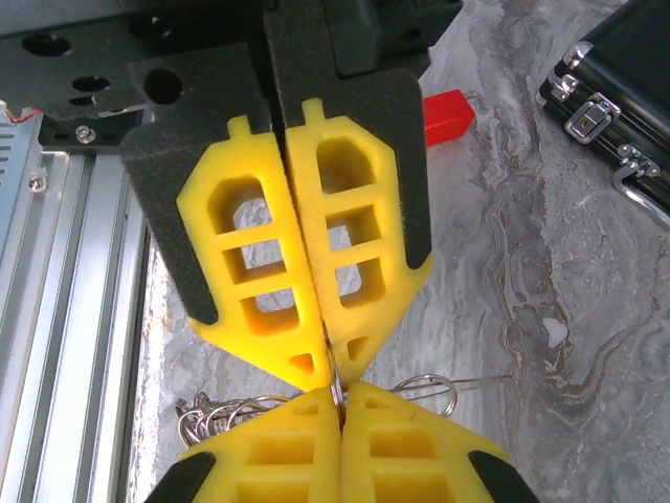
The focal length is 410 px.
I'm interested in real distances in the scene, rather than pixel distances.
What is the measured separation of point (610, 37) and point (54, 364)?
0.475 m

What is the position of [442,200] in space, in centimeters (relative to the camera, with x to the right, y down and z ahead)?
(8.6, -4.2, 33.2)

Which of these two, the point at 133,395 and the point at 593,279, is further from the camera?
the point at 593,279

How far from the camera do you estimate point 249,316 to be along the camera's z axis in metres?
0.086

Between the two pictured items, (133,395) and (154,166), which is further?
(133,395)

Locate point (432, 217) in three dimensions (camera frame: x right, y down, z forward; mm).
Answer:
(77, -27, 325)

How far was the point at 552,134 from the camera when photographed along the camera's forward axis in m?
0.370

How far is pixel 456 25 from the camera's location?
41.3 cm

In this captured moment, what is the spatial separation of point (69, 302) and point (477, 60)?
407 millimetres

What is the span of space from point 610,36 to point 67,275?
45.3 cm

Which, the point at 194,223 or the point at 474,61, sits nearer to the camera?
the point at 194,223

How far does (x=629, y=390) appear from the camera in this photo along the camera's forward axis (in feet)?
0.942

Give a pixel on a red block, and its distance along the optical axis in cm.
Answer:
(451,115), 32.8 cm

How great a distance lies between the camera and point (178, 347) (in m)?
0.269

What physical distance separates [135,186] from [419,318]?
0.812 feet

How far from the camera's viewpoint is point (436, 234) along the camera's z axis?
319 mm

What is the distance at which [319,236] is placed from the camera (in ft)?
0.267

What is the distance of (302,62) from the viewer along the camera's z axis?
0.230 feet

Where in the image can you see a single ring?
(431, 390)
